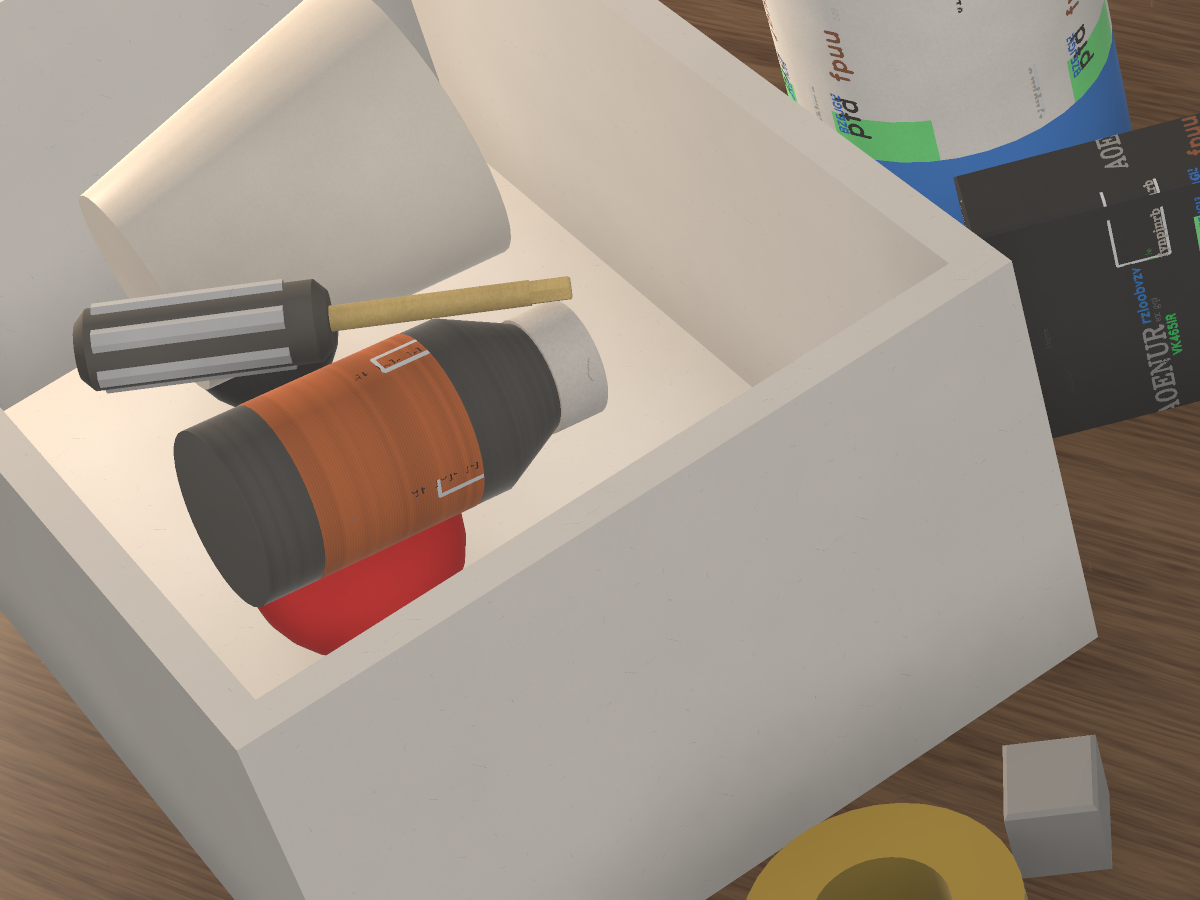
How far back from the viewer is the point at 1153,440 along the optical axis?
950 mm

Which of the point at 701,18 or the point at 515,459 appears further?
the point at 701,18

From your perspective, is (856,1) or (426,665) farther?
(856,1)

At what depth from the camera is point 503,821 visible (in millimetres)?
828

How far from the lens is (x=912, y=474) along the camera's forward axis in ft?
2.77

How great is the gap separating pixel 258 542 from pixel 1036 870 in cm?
19.2

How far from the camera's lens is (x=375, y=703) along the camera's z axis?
79.0 cm

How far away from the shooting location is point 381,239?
0.96 metres

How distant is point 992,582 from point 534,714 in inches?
4.84

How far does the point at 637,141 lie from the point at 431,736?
221mm

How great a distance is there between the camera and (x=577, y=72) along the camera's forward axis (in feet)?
3.22

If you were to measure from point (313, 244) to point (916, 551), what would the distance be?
0.19 m

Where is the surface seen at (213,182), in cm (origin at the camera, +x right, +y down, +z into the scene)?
(-9.7, -6.7, 94.9)

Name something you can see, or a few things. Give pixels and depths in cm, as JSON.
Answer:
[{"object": "cup", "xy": [305, 172], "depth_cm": 94.9}, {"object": "bottle", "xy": [382, 445], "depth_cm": 88.0}]

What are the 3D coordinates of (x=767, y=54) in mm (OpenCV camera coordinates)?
(49, -115, 1106)

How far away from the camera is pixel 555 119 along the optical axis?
40.09 inches

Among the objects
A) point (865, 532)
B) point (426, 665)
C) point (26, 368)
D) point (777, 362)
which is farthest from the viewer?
point (26, 368)

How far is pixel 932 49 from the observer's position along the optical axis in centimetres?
96.2
